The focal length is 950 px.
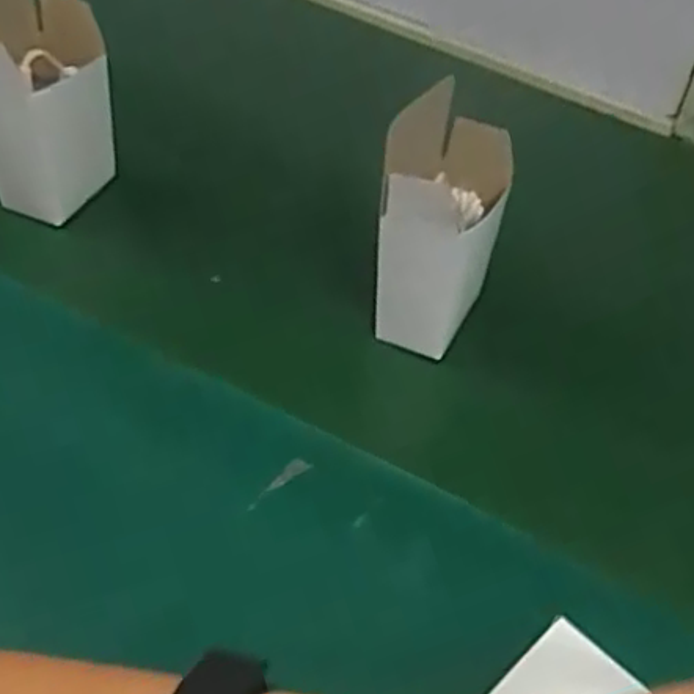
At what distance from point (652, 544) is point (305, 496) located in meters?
0.23

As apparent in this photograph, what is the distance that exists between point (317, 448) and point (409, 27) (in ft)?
1.51

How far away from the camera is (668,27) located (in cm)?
99.4

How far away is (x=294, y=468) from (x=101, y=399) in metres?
0.12

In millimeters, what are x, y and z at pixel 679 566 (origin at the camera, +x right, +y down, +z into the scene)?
(204, 135, 560)

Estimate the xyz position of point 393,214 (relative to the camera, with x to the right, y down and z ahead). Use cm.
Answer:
(2.5, -6.6, 49.8)

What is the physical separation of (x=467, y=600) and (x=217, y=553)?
125 millimetres

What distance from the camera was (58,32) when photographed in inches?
23.35

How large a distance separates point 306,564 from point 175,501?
0.08 m

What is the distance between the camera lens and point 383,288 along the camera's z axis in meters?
0.53

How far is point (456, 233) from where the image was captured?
49.2 centimetres

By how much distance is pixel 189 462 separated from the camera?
1.621ft

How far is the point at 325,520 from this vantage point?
0.46 metres

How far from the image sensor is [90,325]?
56.7 centimetres

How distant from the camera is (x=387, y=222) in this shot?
50.3cm

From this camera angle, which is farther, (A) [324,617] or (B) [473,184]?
(B) [473,184]

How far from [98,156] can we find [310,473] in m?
0.27

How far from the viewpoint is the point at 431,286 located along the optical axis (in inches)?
20.47

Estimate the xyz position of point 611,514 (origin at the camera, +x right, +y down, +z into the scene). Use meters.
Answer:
(0.164, 0.104, 0.569)
